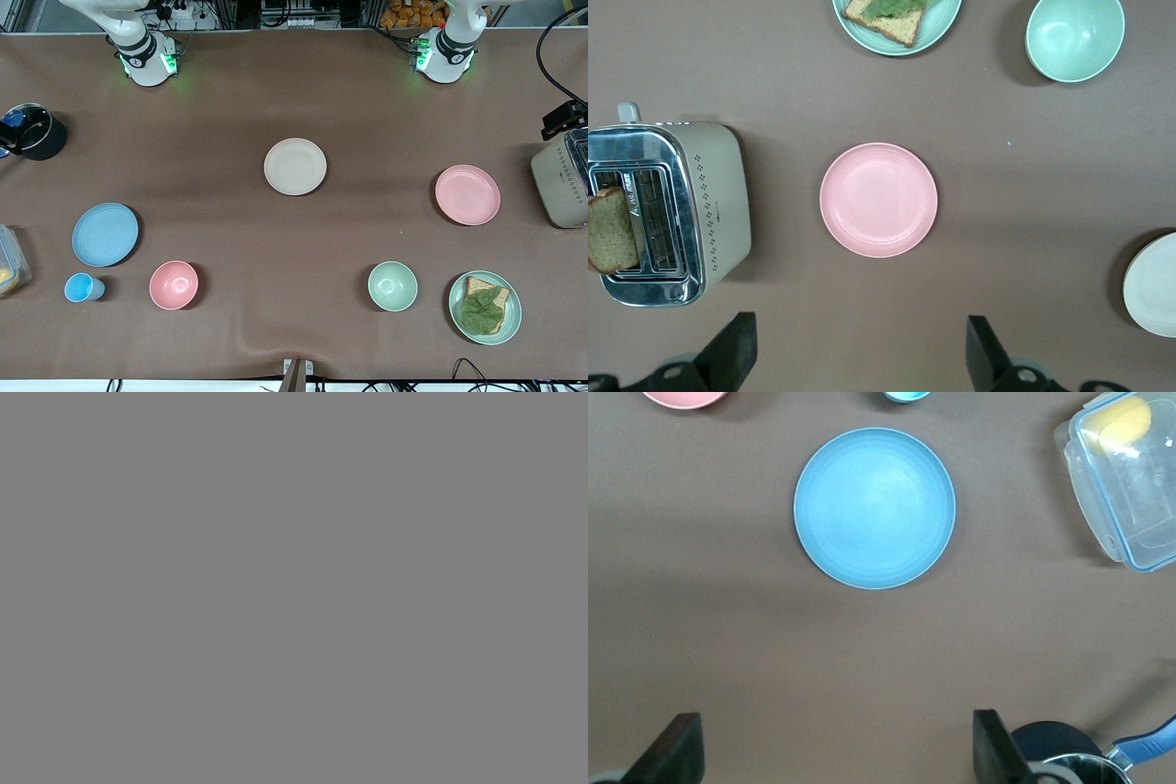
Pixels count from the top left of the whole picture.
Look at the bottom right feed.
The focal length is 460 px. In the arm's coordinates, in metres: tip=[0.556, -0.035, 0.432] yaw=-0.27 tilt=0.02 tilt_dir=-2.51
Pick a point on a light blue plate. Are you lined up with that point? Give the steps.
Light blue plate: at (874, 507)
Where the gripper would land: (863, 550)
Error right in the picture ≈ 0.016 m
Error up in the picture ≈ 0.055 m
Picture right, in the arm's axes = (cos(yaw), sin(yaw)) = (cos(-0.27), sin(-0.27)) = (0.964, -0.267)
Picture up, in the arm's axes = (-sin(yaw), cos(yaw)) = (0.267, 0.964)
Move = error right · picture right + error up · picture up = 0.016 · (0.964, -0.267) + 0.055 · (0.267, 0.964) = (0.030, 0.049) m
Goal = tip + move = (0.556, -0.035) + (0.030, 0.049) = (0.586, 0.014) m
Distance to move = √(0.030² + 0.049²) = 0.057 m
Lined up (within 0.02 m)? 0.057 ≥ 0.02, so no
